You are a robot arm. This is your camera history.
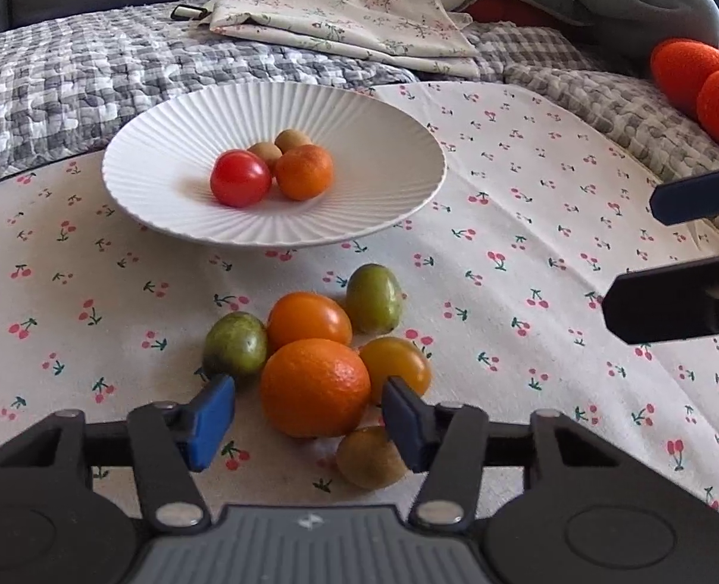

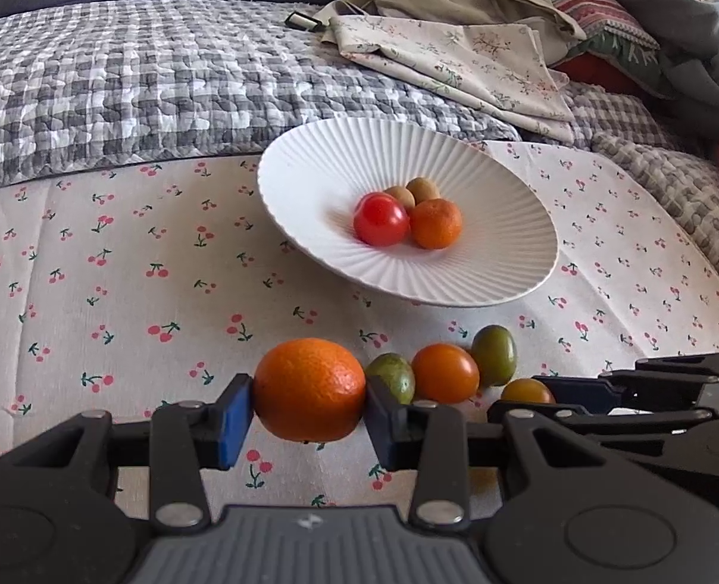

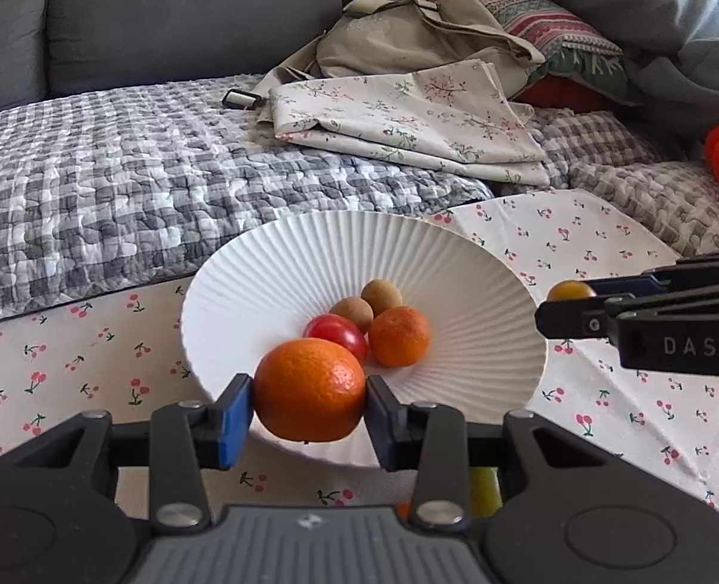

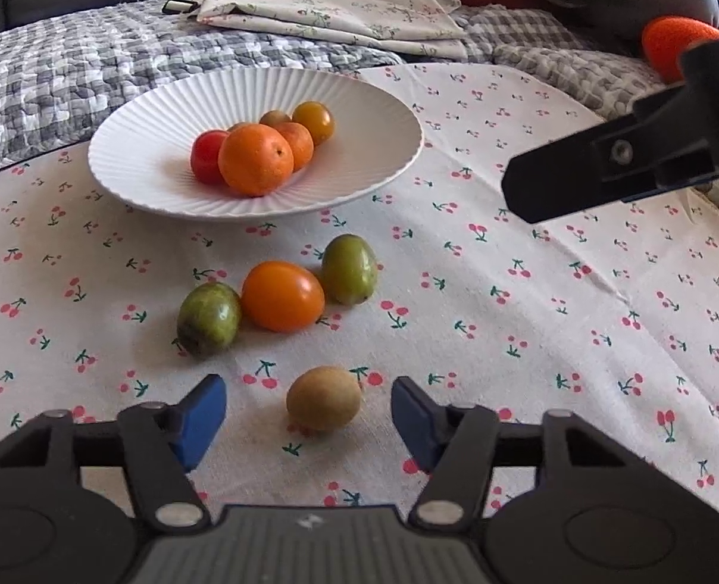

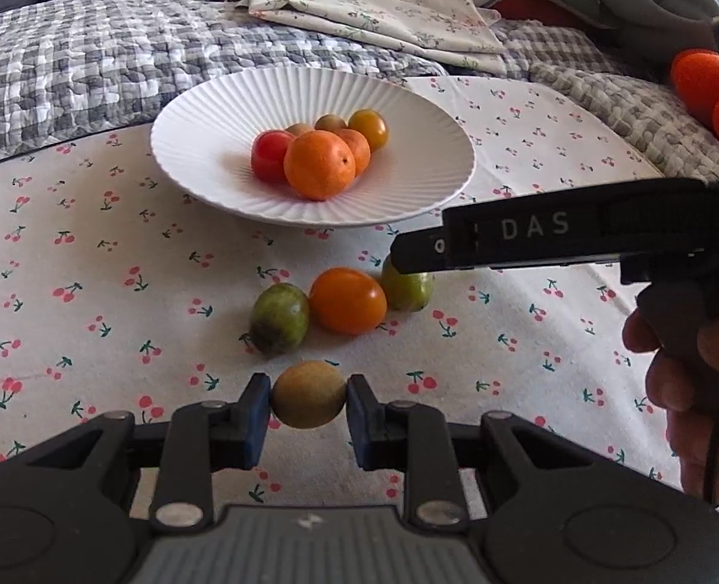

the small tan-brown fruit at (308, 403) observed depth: 14 centimetres.
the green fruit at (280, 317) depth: 19 centimetres.
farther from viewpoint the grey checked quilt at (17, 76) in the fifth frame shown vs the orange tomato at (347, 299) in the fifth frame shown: The grey checked quilt.
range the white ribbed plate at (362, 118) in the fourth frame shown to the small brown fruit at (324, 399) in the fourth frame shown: 22 centimetres.
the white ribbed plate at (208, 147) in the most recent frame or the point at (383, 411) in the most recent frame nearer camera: The point at (383, 411) in the most recent frame.
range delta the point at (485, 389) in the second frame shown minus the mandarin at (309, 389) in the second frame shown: 12 centimetres.
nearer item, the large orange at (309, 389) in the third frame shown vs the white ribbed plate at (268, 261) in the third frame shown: The large orange.
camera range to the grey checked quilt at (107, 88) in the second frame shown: 31 centimetres.
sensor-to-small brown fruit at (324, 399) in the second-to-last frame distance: 16 centimetres.
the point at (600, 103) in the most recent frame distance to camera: 43 centimetres.
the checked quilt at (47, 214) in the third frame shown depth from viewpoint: 28 centimetres.
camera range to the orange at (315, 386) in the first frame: 15 centimetres.
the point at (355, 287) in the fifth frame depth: 20 centimetres.
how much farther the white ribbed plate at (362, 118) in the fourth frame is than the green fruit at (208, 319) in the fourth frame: 13 centimetres.
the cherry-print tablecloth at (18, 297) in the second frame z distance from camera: 21 centimetres.
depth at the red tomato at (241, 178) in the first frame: 25 centimetres.
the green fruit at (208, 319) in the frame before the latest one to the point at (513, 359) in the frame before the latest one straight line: 14 centimetres.
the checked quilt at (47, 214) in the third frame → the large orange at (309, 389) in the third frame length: 29 centimetres.
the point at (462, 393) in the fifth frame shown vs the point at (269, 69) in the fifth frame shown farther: The point at (269, 69) in the fifth frame shown.
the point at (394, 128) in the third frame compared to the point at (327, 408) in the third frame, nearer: The point at (327, 408) in the third frame.
